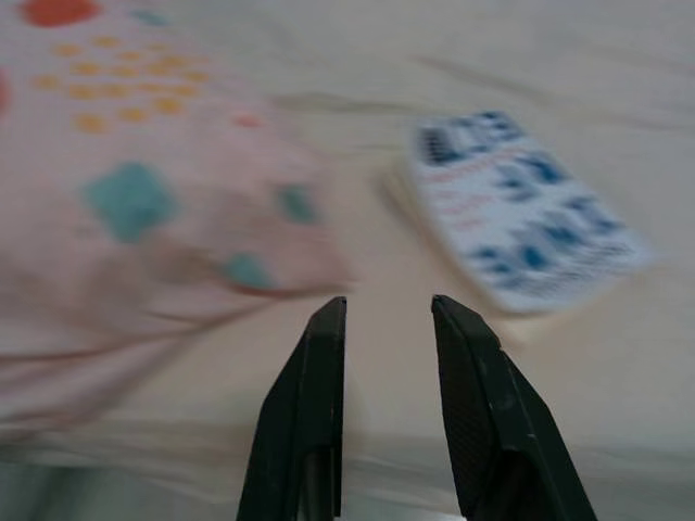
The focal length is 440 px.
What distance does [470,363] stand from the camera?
82 millimetres

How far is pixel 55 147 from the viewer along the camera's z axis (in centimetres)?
26.7

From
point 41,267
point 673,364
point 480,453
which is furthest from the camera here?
point 673,364

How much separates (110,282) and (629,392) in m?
0.36

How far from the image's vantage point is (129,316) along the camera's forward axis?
0.30 metres

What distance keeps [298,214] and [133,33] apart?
192mm

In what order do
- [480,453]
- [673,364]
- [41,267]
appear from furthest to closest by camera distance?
[673,364] > [41,267] > [480,453]

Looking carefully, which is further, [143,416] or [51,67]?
[143,416]

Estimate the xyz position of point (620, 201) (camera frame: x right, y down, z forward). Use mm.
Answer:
(241, -49, 389)

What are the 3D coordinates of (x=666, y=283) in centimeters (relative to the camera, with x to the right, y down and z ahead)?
(25.3, 2.1, 35.0)

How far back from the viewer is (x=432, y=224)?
356 mm

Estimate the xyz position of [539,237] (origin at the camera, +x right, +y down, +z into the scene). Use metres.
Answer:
(0.154, -0.016, 0.356)

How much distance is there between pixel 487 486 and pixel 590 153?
424 millimetres

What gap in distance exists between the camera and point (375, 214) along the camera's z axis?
0.40 metres

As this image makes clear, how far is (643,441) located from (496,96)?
1.114ft

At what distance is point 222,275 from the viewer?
0.31 meters

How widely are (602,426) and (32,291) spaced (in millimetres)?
388

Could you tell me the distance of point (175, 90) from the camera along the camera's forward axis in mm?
297

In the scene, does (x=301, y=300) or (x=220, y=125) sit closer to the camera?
(x=220, y=125)

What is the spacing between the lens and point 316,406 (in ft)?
0.24

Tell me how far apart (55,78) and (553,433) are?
0.34 meters

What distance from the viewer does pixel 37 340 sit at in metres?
0.29

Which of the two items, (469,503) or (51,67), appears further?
(51,67)
